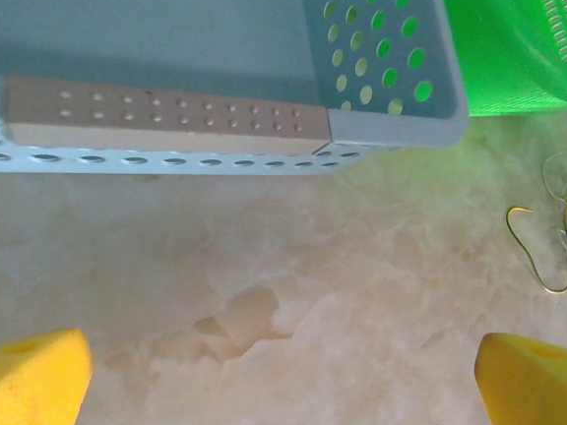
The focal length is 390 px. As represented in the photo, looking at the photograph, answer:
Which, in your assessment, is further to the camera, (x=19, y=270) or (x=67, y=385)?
(x=19, y=270)

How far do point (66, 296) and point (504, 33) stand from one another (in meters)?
0.202

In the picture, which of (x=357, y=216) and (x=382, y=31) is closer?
(x=382, y=31)

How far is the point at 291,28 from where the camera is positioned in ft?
0.725

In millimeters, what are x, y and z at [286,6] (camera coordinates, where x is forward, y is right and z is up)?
(223, 2, 120)

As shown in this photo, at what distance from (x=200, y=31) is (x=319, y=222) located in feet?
0.375

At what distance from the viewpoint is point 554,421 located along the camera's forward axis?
7.0 centimetres

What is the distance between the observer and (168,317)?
15.9 centimetres

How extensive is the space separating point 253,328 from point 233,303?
0.047 feet

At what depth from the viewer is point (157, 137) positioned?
0.304 ft

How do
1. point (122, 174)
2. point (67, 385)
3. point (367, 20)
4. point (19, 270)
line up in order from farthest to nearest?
point (367, 20)
point (122, 174)
point (19, 270)
point (67, 385)

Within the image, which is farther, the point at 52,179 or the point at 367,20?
the point at 367,20

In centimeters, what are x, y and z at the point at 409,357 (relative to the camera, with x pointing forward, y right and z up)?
(20.8, 6.8, -7.8)

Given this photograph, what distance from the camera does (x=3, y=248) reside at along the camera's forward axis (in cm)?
13.9

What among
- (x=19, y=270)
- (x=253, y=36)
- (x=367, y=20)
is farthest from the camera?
(x=253, y=36)

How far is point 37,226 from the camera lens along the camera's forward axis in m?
0.146

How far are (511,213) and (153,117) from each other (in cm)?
26.9

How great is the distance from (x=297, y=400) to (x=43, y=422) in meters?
0.119

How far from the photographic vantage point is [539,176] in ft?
0.992

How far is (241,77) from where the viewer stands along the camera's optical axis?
0.657 ft

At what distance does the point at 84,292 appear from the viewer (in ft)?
0.484

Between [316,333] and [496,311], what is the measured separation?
0.133 m

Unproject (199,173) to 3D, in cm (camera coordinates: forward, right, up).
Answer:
(17.3, -3.8, 1.7)
